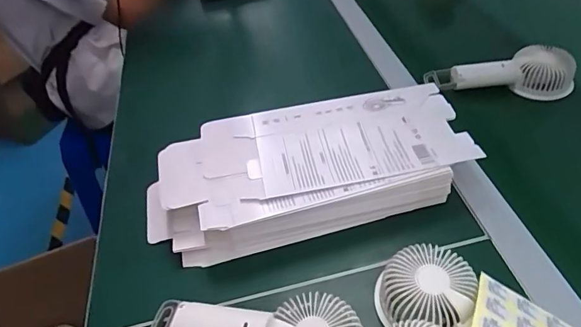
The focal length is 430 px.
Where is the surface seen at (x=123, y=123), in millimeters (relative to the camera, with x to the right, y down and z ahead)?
(-407, -96, 1069)

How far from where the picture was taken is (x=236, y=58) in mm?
986

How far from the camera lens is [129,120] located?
1059 millimetres

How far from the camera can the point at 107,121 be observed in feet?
3.412

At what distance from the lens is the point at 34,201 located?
63.62 inches

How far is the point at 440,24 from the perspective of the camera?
1.804 m

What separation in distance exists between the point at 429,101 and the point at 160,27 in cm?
58.1

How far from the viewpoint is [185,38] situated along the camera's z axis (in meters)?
0.926

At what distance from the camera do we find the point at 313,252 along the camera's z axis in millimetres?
442

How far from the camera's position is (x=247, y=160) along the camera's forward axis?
464mm

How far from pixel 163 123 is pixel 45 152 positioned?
85.3 centimetres

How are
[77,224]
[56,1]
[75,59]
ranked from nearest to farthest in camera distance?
1. [56,1]
2. [75,59]
3. [77,224]

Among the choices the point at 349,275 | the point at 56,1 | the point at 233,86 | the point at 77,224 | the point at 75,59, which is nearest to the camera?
the point at 349,275

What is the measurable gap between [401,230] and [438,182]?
2.49 inches

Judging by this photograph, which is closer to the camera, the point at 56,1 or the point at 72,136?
the point at 56,1

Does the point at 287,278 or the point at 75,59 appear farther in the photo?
the point at 75,59

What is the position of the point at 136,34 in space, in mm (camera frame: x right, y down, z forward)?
(-305, -257, 875)

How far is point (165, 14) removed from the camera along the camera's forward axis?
92.1 cm

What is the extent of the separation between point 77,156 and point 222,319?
2.968 feet

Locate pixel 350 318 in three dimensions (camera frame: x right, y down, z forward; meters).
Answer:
(0.049, 0.127, 0.346)

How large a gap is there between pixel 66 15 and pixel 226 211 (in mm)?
691

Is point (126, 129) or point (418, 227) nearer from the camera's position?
point (418, 227)

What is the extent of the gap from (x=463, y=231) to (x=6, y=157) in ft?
5.682
